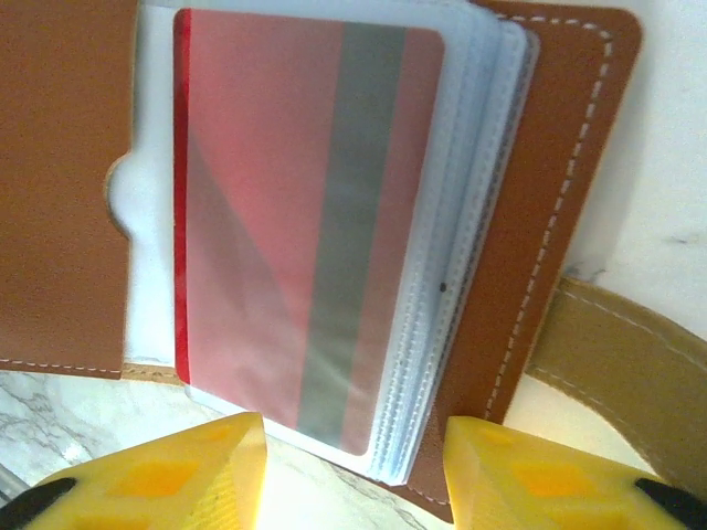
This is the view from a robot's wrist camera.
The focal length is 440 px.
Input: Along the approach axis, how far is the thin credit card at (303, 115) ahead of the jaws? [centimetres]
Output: 0.9 centimetres
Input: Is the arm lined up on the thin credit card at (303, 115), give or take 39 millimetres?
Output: no
